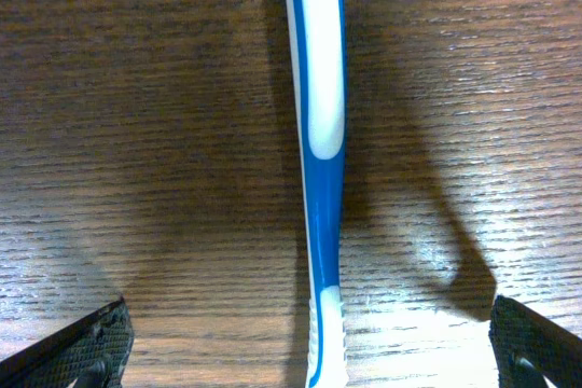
(1) What move in the plane at right angles to the fingers makes the tool tip face the toothbrush head-on? Report lengths in centimetres.
Solution: right: 0.3, up: 7.4
